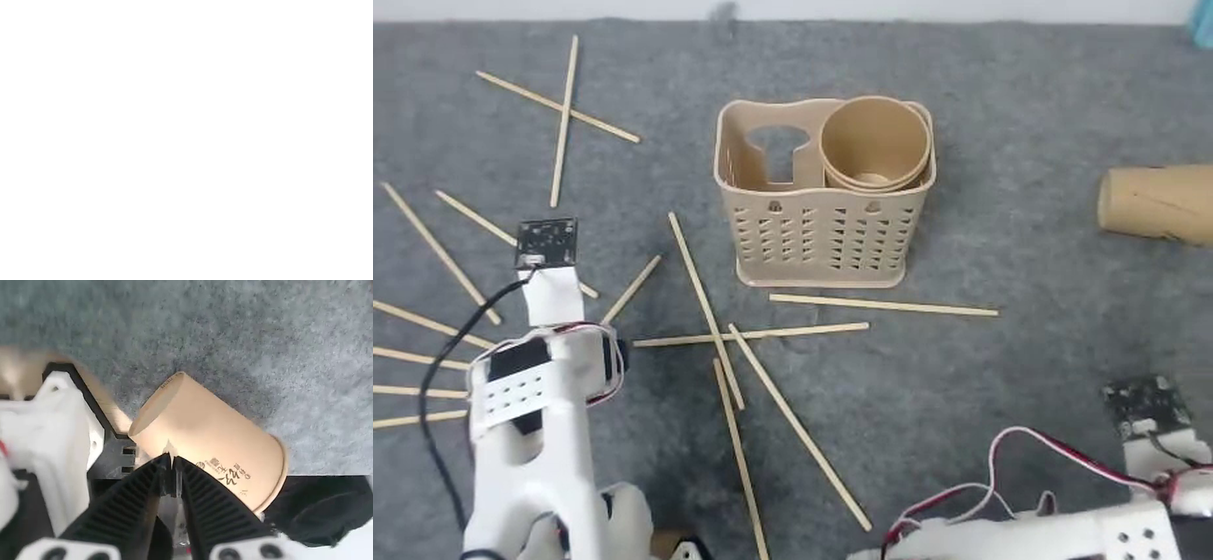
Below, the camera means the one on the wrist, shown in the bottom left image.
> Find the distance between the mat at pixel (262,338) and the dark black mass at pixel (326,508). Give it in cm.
62.4
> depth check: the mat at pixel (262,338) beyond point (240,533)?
Yep.
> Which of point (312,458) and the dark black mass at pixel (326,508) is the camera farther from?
dark black mass at pixel (326,508)
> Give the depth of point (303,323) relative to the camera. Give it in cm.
19.1
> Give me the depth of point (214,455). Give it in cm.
15.4
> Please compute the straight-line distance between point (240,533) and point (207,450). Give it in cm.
7.2
